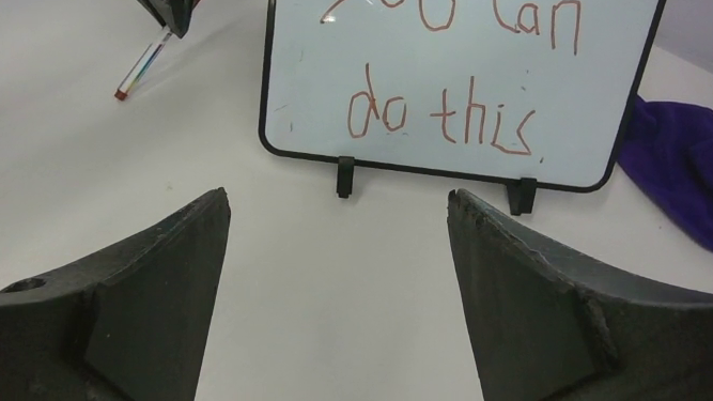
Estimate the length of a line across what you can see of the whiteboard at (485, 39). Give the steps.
True size ≈ 29.6 cm
Edge pixels: (268, 14), (646, 59)
Size in the image = sqrt((646 - 268)^2 + (59 - 14)^2) = 381 px
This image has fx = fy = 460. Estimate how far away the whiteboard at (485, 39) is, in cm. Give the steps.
Distance = focal length * true size / size in the image = 460 * 29.6 / 381 = 35.7 cm
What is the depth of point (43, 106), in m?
0.406
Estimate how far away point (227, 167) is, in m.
0.393
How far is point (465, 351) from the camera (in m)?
0.327
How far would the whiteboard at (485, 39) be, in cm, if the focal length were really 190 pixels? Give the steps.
Distance = focal length * true size / size in the image = 190 * 29.6 / 381 = 14.8 cm
